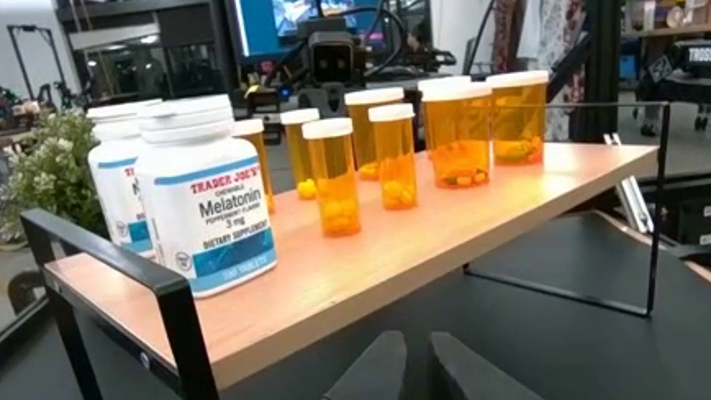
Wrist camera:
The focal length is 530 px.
Moving the white bottle at 200,166 horizontally to reach the round cap at 389,113: right or left? right
To reach the white cap at 335,127, does the white bottle at 200,166 need to go left or right, judging by the image? right
Is the white bottle at 200,166 too wide to fit in the gripper, which opens to 1.3 inches? yes
